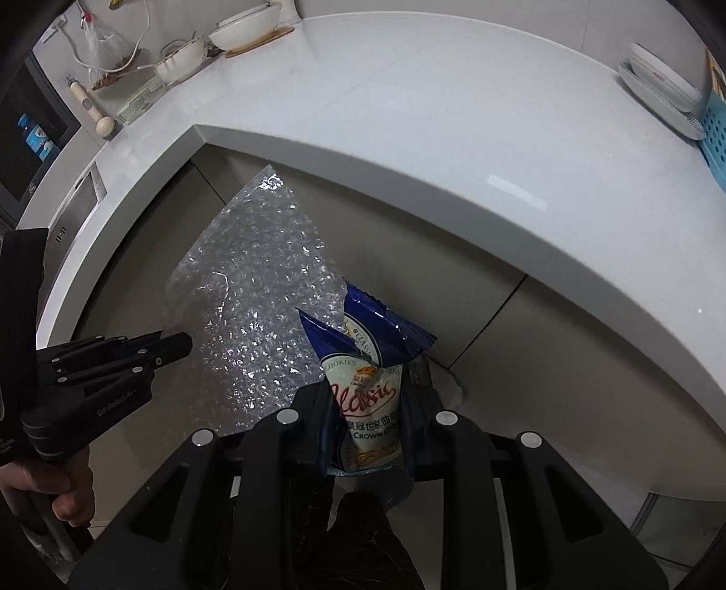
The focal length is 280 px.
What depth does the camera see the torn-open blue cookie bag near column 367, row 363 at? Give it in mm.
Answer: 99 millimetres, roughly.
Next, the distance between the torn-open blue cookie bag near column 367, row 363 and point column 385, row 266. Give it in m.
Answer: Straight line: 0.264 metres.
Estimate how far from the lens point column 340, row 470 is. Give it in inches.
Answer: Approximately 3.7 inches.
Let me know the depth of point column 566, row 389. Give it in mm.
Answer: 294 millimetres.
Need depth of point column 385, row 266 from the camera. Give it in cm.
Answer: Roughly 35.4 centimetres.
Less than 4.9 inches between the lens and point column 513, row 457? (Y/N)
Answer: Y
